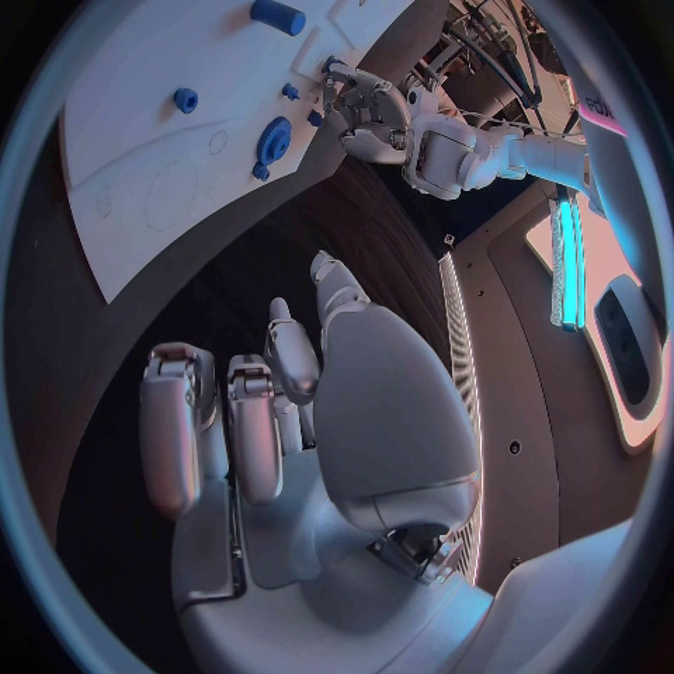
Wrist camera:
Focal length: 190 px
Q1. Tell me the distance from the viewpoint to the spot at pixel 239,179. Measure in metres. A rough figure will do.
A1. Approximately 0.2 m.

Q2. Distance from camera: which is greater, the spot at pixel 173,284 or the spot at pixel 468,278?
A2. The spot at pixel 468,278 is further.

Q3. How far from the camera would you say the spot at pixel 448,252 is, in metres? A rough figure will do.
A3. The depth is 2.3 m.

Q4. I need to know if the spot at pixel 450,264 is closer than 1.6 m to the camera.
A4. nope

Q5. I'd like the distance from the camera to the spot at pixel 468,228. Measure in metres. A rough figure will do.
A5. Estimated at 2.1 m.

